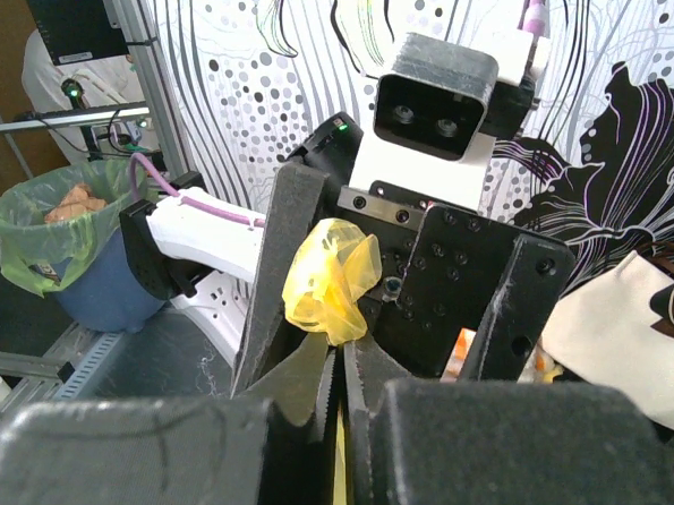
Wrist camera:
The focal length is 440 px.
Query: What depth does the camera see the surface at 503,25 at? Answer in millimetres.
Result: It's about 545 millimetres away.
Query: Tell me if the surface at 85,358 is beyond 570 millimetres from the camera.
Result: Yes.
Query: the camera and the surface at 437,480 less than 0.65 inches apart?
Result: No.
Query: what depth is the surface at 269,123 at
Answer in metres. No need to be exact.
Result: About 0.69 metres.
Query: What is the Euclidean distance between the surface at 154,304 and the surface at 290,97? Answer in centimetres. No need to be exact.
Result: Just about 52 centimetres.
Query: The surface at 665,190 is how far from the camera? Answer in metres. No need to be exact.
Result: Close to 0.64 metres.
